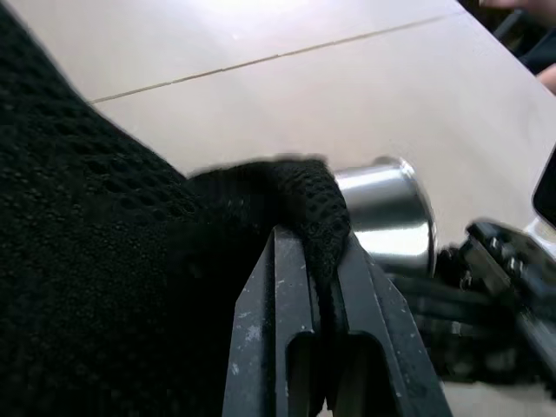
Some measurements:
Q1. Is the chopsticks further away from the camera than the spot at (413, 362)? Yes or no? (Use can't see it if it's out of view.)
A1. can't see it

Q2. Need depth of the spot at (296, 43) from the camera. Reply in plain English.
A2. Looking through the camera, the spot at (296, 43) is about 276 mm away.

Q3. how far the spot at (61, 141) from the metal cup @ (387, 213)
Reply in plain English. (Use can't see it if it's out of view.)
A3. Straight-line distance, the spot at (61, 141) to the metal cup @ (387, 213): 94 mm.

